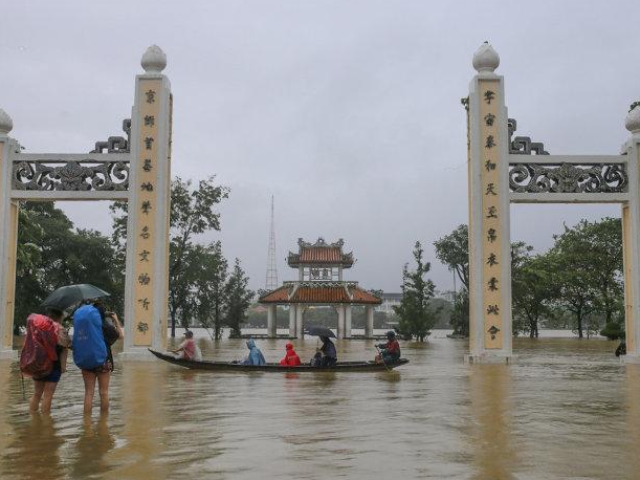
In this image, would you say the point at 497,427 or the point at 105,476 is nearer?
the point at 105,476

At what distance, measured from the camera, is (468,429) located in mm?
6577

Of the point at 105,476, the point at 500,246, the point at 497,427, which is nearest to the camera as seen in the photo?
the point at 105,476

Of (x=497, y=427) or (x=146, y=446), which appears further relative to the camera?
(x=497, y=427)

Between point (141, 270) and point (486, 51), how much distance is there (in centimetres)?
1013

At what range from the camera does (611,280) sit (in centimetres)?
3691

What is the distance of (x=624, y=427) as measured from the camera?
6.65 meters

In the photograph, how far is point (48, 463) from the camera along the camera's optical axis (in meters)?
4.99

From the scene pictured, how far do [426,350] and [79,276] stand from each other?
719 inches

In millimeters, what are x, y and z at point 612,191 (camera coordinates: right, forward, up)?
(7186, 17532, 1197)

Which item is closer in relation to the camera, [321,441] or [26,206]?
[321,441]

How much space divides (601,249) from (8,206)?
1148 inches

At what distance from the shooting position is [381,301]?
41664 mm

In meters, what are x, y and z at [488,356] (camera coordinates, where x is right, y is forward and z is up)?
(3.96, 16.74, -2.74)

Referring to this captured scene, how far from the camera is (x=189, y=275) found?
36610 millimetres

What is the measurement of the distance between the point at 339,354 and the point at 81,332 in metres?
16.1

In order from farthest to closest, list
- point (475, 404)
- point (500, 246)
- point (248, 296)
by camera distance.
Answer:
point (248, 296), point (500, 246), point (475, 404)

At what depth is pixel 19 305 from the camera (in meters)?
31.9

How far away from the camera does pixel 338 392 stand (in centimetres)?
985

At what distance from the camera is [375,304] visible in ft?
135

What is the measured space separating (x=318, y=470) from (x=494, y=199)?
13413 mm

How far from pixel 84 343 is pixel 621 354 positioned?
1537cm

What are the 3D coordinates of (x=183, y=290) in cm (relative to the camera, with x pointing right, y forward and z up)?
(-768, 4017, -287)
